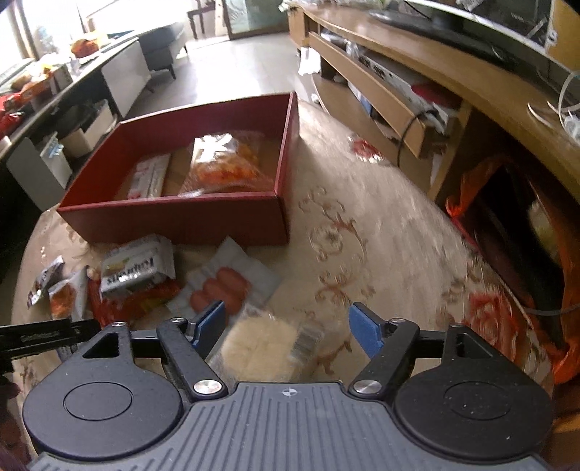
The camera's distance to the beige floral cloth @ (362,225) is greater than its distance to the open red box @ (174,217) by 0.04 m.
In the real scene, point (439,425) and point (496,151) are separated by 0.40 m, point to point.
The range from the camera to the sausage packet @ (221,286) is 0.22 m.
The wooden TV stand @ (398,90) is farther from the camera than the white carton @ (148,178) by 0.06 m.
The range from the camera to the orange snack bag @ (225,167) is 0.26 m.
From the camera's viewpoint, the farther of point (439,425) and point (355,143) is point (355,143).
